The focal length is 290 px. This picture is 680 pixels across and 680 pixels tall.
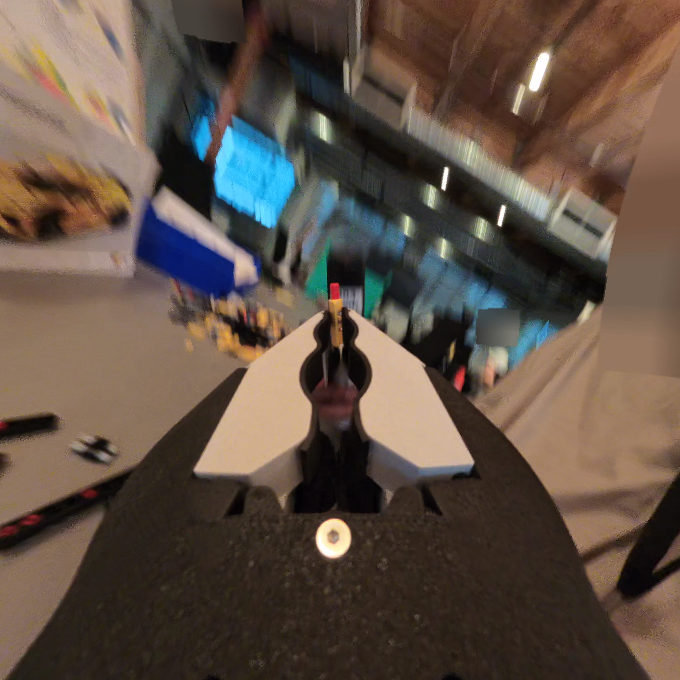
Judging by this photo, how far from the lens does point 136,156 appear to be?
0.424 meters

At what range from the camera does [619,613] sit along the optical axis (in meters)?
0.179

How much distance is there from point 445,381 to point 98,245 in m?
0.541

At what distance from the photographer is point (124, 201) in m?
0.440

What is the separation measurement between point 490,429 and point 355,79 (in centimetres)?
410.6

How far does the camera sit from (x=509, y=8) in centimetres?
233.5

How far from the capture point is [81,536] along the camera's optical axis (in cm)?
14.8

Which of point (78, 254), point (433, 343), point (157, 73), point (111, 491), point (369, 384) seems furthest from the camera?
point (157, 73)

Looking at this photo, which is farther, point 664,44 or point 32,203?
point 664,44

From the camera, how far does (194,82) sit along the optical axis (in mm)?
4649

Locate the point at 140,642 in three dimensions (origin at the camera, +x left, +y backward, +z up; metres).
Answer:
(0.027, -0.039, -0.041)

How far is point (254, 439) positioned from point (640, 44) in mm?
3799

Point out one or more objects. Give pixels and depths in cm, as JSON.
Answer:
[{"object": "red pin", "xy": [334, 290], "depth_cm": 14.3}]

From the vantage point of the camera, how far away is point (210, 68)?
14.840 ft

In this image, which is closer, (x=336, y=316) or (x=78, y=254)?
(x=336, y=316)

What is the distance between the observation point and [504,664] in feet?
0.123

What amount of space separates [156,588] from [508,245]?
231.46 inches

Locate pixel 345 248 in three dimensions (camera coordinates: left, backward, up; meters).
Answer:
(-0.006, -0.328, 0.106)
